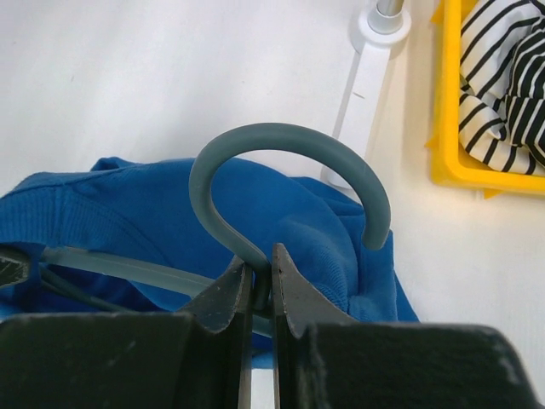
Let me know the depth of pixel (x=249, y=266). Approx. 11.7 cm
Along the viewing direction, how far away is pixel (x=172, y=139)? Approx. 34.7 cm
Which object has the greater depth, pixel (x=263, y=112) or pixel (x=263, y=389)? Pixel (x=263, y=112)
Ranking pixel (x=478, y=119) and pixel (x=260, y=266) by distance from the camera, which comes out farther? Pixel (x=478, y=119)
I need the actual distance from pixel (x=172, y=139) to pixel (x=260, y=266), not the on-screen one. Approx. 26.7 cm
Please tell me the depth of pixel (x=211, y=106) as seen from the camera. Approx. 35.5 cm
